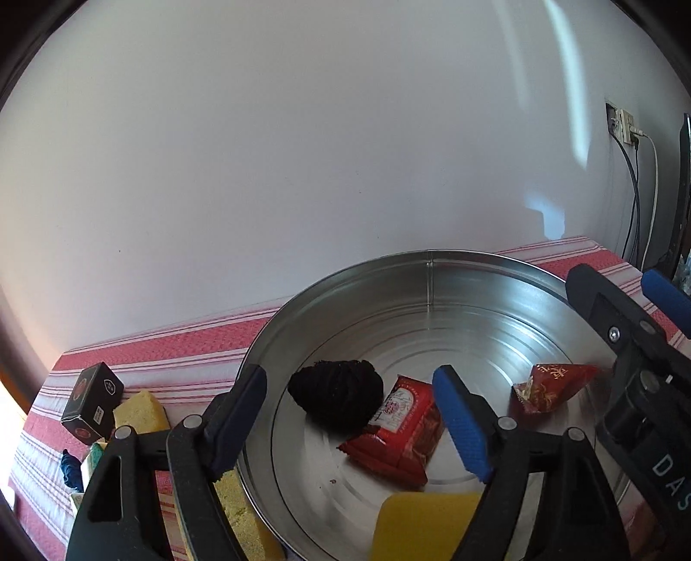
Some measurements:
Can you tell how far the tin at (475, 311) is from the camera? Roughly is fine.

It's about 25 cm away.

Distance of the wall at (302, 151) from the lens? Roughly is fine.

Somewhere near 26 cm.

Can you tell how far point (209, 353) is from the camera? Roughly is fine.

Around 27 cm.

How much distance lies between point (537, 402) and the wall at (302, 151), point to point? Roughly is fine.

Straight line: 31 cm.

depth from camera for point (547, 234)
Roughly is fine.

36 cm, roughly.

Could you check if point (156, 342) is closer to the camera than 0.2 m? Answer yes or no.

No.

